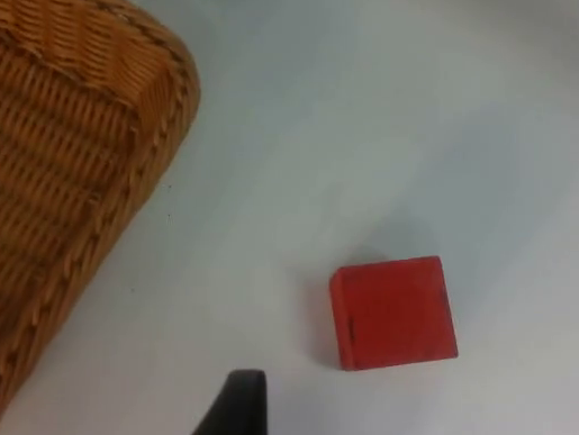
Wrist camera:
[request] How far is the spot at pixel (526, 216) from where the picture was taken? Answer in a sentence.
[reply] The estimated depth of the spot at pixel (526, 216) from the camera is 38.8 cm.
